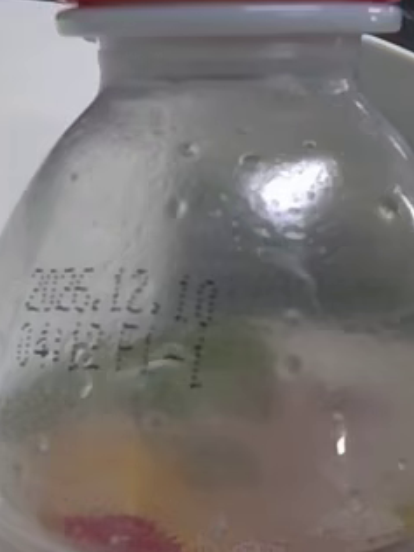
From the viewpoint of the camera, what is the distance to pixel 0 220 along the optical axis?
1.831 ft

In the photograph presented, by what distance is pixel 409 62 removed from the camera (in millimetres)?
404

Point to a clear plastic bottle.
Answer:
[234, 406]

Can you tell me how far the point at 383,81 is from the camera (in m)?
0.410

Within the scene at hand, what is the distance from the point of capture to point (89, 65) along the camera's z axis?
824 millimetres

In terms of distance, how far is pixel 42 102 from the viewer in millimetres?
728
